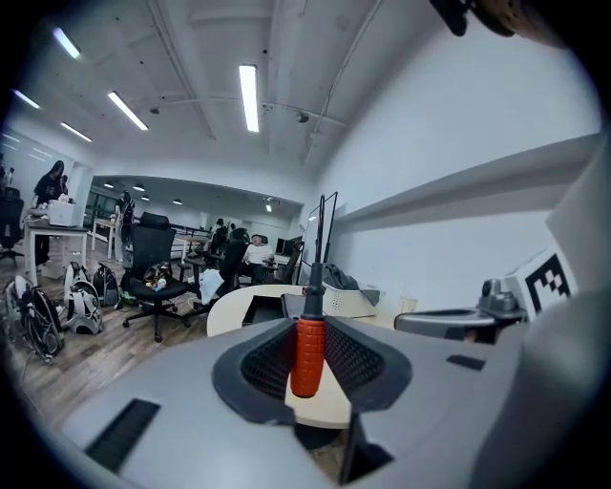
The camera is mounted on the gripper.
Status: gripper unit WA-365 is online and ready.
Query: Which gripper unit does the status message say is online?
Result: The status message says that unit WA-365 is online.
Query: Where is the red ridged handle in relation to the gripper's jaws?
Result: The red ridged handle is between the gripper's two black jaws.
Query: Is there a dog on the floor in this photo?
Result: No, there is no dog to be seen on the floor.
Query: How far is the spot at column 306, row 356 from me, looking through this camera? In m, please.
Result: The spot at column 306, row 356 sits about 0.098 metres away.
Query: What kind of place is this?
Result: An indoor office or lab space
